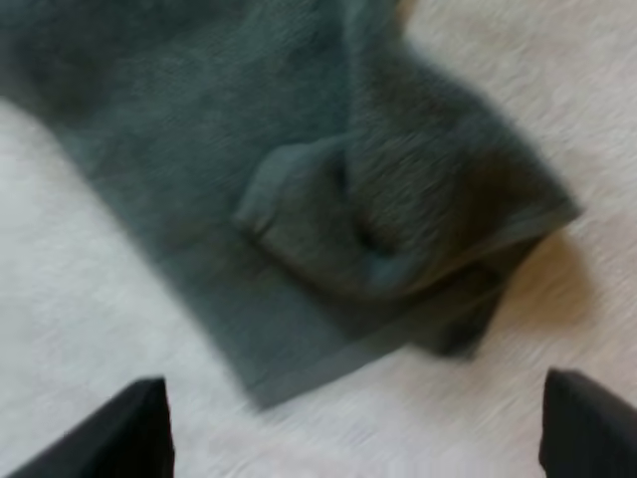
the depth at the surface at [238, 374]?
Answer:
approximately 283 mm
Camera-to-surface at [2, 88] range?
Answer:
approximately 257 mm
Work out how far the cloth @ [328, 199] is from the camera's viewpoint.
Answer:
approximately 250 mm
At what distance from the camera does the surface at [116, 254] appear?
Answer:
approximately 272 mm
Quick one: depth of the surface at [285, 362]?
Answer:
approximately 280 mm
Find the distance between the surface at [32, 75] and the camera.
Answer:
approximately 255 mm
